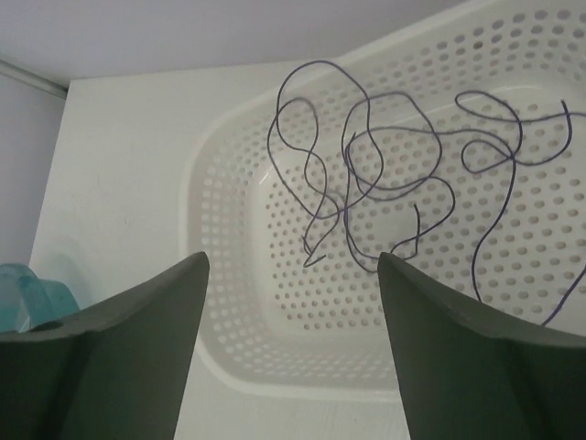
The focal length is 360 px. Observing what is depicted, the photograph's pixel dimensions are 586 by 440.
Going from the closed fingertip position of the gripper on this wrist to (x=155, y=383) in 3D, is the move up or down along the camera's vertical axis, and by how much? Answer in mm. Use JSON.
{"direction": "down", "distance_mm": 25}

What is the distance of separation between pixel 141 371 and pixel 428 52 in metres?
0.274

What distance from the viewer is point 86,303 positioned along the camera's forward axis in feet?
1.801

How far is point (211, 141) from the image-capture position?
0.336 metres

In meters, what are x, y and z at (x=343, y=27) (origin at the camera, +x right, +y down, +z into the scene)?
(0.045, -0.179, 0.323)

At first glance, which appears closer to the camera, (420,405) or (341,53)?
(420,405)

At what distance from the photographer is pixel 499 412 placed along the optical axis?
2.57 inches

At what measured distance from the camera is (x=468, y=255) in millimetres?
282

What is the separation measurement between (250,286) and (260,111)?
174 millimetres

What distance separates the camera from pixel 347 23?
0.314 meters

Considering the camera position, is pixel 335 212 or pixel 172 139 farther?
pixel 172 139

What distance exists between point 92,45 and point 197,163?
0.297 m

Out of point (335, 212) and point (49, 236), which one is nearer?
point (335, 212)

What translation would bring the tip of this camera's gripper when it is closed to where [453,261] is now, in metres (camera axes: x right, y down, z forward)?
(0.130, 0.012, 0.138)

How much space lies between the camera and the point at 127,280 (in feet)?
1.652

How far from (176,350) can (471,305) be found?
0.285 feet

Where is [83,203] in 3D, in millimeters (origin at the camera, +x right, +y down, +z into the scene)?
(-351, -36, 591)

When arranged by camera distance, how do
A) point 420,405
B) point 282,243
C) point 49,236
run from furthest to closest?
point 49,236, point 282,243, point 420,405

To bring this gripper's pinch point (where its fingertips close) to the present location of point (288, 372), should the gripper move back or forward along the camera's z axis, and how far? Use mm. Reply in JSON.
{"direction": "forward", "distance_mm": 135}

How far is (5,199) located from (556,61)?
0.838m

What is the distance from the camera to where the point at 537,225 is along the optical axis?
0.856ft

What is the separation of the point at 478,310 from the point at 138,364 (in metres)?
0.084

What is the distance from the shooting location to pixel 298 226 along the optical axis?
0.367m

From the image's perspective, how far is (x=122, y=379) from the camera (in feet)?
0.254

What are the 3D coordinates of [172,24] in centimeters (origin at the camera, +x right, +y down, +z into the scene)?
(-13.0, -21.5, 37.9)

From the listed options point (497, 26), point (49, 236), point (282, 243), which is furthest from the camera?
point (49, 236)

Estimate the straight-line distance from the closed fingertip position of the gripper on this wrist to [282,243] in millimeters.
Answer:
225
